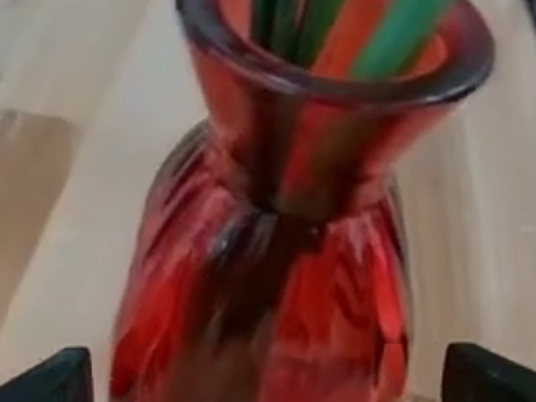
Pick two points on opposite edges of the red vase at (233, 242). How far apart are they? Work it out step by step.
True size: about 3.8 cm
Opposite edges: (143, 226), (401, 273)
Apparent size = sqrt((401 - 143)^2 + (273 - 226)^2) = 262 px
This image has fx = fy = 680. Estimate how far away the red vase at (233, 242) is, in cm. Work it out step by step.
Distance from the camera = focal length * true size / apparent size = 680 * 3.8 / 262 = 9.9 cm
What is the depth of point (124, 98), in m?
0.241
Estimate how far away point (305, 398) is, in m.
0.104
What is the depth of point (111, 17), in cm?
27.7
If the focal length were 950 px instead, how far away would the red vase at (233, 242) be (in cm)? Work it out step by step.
Distance from the camera = focal length * true size / apparent size = 950 * 3.8 / 262 = 13.8 cm
